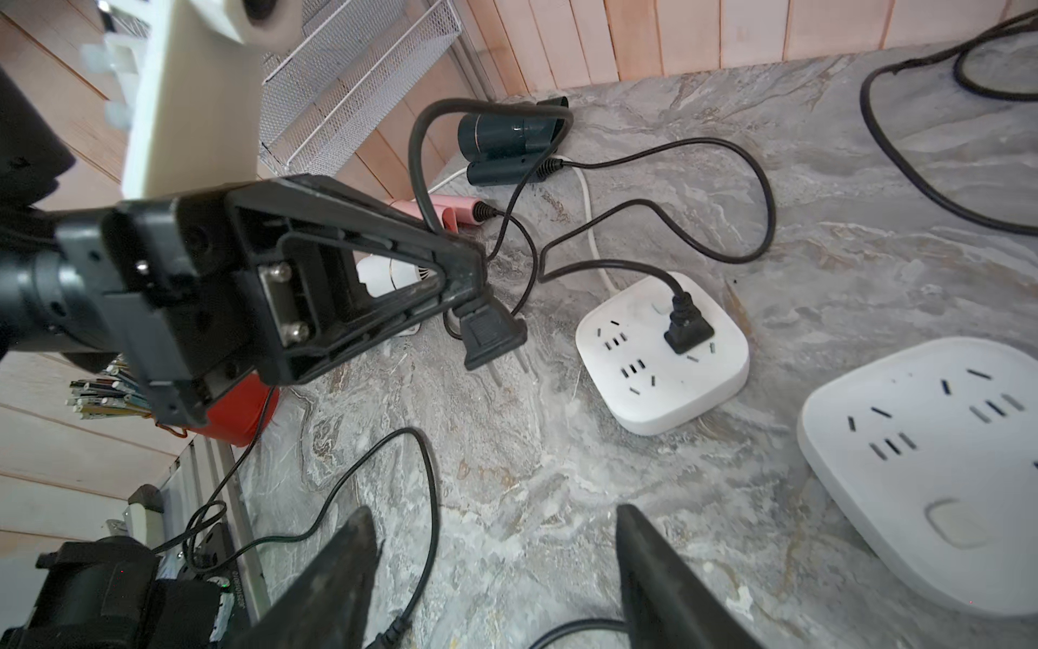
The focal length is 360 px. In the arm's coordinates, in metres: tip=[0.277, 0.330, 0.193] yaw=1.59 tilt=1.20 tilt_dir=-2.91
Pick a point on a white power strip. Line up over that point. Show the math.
White power strip: pixel (662, 355)
Spot straight below the gripper: (645, 589)
Gap right in the image ~ 0.047 m
Gap up in the image ~ 0.120 m
Image right, in the arm's axes = (cos(yaw), sin(yaw)) = (cos(1.59), sin(1.59)) = (-0.019, 1.000)
Image up, in the arm's axes = (-sin(yaw), cos(yaw)) = (-1.000, -0.019)
Move = gap right * image right + gap up * image up = 0.047 * (-0.019, 1.000) + 0.120 * (-1.000, -0.019) = (-0.121, 0.045) m
Goal = tip + move = (0.277, 0.330) + (-0.121, 0.045) = (0.156, 0.375) m
Length of the move = sqrt((-0.121)**2 + 0.045**2) = 0.129 m
Lined up before moving (within 0.02 m)? 0.129 >= 0.02, so no
